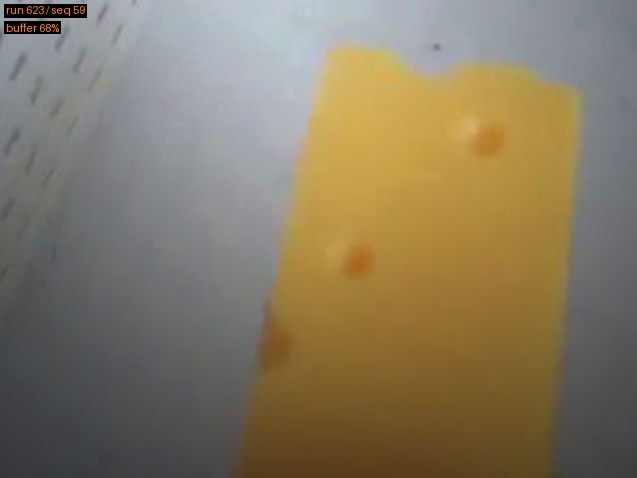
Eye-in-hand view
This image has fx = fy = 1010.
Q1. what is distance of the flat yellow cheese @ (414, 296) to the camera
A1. Roughly 10.7 cm.

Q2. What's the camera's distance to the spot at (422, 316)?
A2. Roughly 10.6 cm.

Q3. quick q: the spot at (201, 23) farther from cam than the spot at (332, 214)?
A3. Yes.

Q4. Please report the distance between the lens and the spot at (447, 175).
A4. Roughly 11.3 cm.

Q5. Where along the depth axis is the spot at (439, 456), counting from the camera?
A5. Roughly 10.0 cm.

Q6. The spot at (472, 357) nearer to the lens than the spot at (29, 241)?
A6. Yes.

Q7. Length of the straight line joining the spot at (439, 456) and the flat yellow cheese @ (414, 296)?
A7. Roughly 1.7 cm.

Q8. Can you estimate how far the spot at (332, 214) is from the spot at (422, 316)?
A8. Roughly 1.6 cm.

